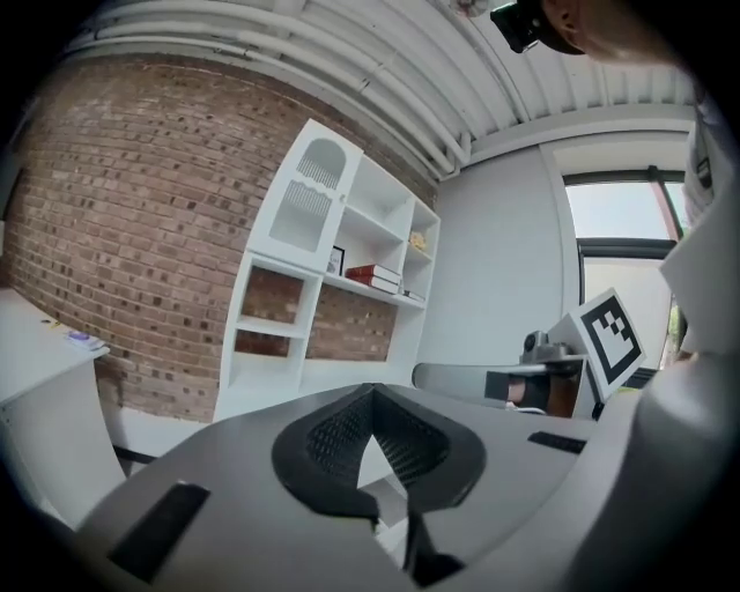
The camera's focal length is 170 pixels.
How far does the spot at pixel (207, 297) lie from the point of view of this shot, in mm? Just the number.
653
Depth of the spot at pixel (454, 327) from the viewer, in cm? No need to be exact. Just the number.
119
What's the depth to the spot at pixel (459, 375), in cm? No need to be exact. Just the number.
12
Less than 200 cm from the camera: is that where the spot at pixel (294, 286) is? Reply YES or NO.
YES
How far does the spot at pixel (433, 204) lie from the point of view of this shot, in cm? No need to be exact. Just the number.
155
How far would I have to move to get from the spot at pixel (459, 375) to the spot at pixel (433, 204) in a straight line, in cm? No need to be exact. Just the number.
183
